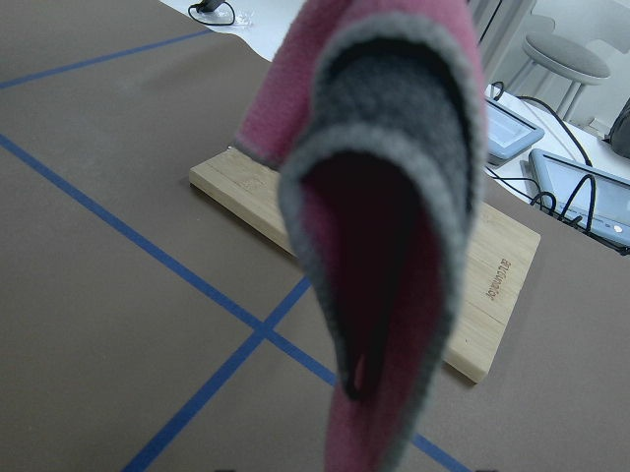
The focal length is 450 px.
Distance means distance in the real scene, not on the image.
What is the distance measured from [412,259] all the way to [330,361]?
263mm

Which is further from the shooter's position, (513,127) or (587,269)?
(513,127)

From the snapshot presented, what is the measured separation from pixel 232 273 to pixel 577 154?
93.1 cm

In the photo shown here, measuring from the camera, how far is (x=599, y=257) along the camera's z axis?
563 millimetres

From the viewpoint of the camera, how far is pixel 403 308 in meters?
0.115

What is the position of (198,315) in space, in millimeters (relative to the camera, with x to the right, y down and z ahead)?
(-92, 63, 355)

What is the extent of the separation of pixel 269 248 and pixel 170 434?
0.184 metres

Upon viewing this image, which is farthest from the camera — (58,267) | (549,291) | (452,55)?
(549,291)

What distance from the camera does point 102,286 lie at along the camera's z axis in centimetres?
35.0

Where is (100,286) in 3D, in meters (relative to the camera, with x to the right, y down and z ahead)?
(-0.165, 0.040, 0.350)

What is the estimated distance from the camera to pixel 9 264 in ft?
1.122

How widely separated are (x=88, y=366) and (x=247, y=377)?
0.352 ft

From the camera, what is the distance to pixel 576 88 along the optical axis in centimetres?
185.6

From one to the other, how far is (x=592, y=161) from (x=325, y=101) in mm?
1130

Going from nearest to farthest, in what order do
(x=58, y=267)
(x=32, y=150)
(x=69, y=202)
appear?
(x=58, y=267), (x=69, y=202), (x=32, y=150)

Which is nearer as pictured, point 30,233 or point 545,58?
point 30,233

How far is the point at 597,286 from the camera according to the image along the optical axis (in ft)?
1.699

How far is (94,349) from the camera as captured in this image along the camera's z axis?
31.4 centimetres

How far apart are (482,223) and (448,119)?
461 millimetres

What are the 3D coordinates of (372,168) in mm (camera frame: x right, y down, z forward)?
(13, -16, 109)

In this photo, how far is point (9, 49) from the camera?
1.777 feet

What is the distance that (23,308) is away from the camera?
1.053ft

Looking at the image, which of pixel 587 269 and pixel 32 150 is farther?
pixel 587 269
